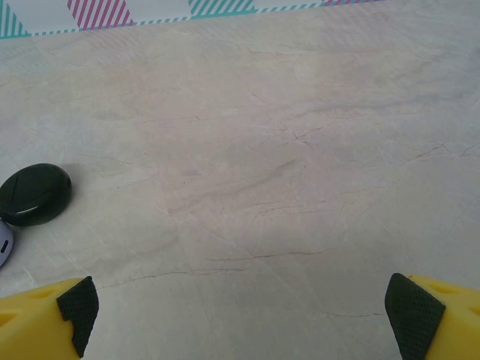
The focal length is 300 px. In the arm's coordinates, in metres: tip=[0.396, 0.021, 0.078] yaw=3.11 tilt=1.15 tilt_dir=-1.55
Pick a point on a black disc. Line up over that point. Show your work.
Black disc: pixel (35, 194)
Spot straight below the gripper: (256, 339)
Gap right in the image ≈ -0.146 m
Gap up in the image ≈ 0.089 m
Image right, in the arm's axes = (cos(yaw), sin(yaw)) = (cos(3.11), sin(3.11)) = (-1.000, 0.032)
Image up, in the arm's axes = (-sin(yaw), cos(yaw)) = (-0.032, -1.000)
Move = gap right × image right + gap up × image up = -0.146 × (-1.000, 0.032) + 0.089 × (-0.032, -1.000) = (0.143, -0.094) m
New position = tip + move = (0.396, 0.021) + (0.143, -0.094) = (0.539, -0.073) m
Length of the move = √(0.143² + (-0.094)²) = 0.171 m
Lined up before the move (within 0.02 m)? 0.171 ≥ 0.02, so no
